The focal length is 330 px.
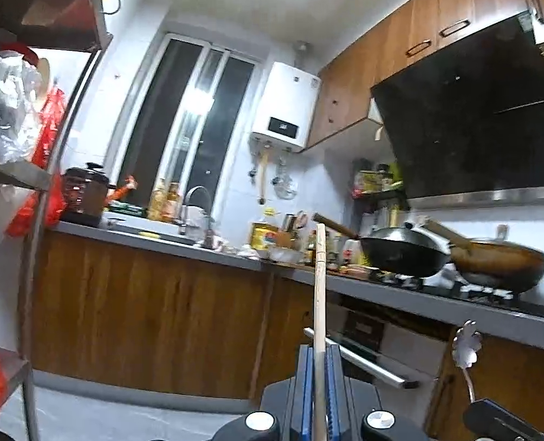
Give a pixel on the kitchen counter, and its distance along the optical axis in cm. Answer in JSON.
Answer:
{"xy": [483, 314], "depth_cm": 45.9}

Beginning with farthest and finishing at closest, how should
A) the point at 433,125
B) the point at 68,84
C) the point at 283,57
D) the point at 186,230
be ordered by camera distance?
the point at 283,57
the point at 186,230
the point at 68,84
the point at 433,125

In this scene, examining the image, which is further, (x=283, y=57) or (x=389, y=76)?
(x=283, y=57)

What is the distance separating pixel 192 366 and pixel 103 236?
0.703m

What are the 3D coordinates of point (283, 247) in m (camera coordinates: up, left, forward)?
(-0.156, -0.067, 1.935)

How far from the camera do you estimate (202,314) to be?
1.431 m

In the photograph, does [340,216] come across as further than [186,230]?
Yes

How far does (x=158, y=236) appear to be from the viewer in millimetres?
1742

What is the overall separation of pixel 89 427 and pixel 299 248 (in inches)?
56.88

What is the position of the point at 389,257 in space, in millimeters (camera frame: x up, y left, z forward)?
(-123, -407, 1108)

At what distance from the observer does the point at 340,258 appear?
176.9 cm

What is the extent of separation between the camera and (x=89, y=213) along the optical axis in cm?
143.0

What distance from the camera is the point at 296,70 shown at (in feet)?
6.787

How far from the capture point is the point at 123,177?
198.4cm

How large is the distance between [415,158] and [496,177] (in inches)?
16.05

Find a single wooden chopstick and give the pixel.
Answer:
(319, 300)

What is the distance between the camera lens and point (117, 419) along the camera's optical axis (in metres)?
1.136

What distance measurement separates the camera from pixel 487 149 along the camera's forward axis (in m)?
1.003

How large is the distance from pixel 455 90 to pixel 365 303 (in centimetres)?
85.4
